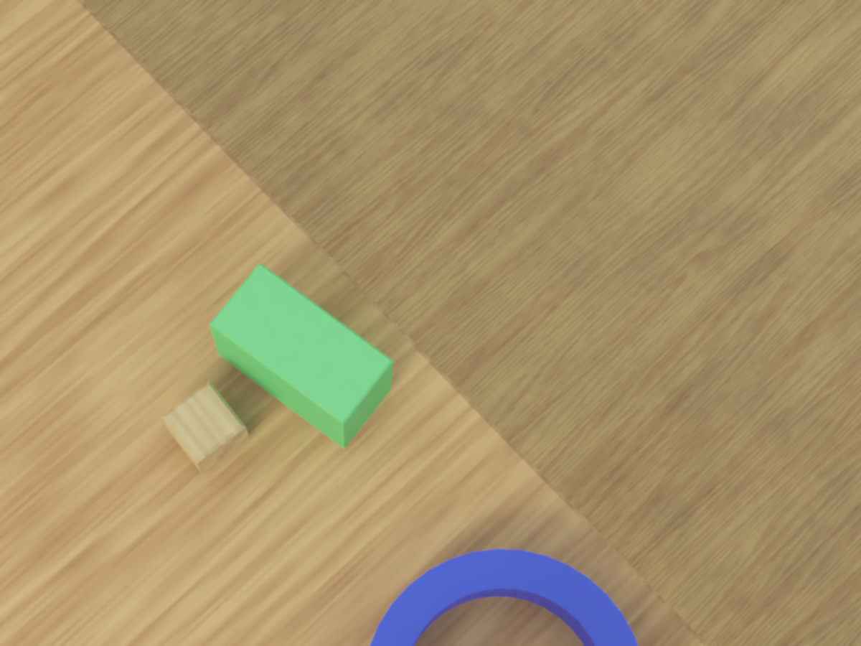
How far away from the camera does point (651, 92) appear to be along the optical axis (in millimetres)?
1406

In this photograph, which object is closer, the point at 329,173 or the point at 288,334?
the point at 288,334

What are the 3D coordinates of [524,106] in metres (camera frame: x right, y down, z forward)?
(0.077, -0.179, 1.398)

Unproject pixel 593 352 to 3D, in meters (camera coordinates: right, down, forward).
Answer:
(0.130, 0.024, 1.341)

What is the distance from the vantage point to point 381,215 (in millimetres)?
1366

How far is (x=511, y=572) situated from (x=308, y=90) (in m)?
0.82

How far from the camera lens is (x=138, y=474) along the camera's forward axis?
665 mm

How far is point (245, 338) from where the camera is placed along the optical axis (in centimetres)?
63.5

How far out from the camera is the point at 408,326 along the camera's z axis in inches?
52.78

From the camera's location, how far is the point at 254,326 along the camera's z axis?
2.087 feet

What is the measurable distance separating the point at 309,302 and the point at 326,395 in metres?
0.04

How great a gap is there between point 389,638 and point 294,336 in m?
0.12

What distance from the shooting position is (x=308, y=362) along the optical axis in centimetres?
63.3

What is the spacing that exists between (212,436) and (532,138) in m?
0.79

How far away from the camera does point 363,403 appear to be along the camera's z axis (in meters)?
0.64

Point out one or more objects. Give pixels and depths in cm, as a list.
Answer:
- box (302, 355): 63.4 cm

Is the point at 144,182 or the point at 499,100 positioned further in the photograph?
the point at 499,100

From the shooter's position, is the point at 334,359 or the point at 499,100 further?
the point at 499,100
